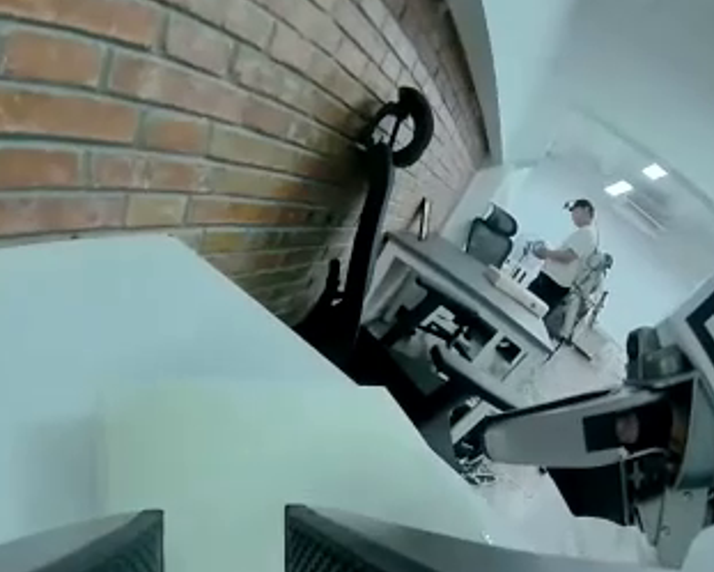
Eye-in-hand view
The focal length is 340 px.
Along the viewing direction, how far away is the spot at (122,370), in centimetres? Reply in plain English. Roughly 23.7 cm from the viewpoint.
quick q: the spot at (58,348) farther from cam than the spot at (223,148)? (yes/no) no
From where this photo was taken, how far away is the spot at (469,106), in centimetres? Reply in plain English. Its depth is about 159.8 cm.
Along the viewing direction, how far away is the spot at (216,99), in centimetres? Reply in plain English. It's roughly 45.6 cm from the lens.
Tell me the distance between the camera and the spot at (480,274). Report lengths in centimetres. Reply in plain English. Roughly 194.8 cm from the viewpoint.
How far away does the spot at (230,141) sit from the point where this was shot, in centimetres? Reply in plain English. The spot at (230,141) sits about 52.4 cm away.
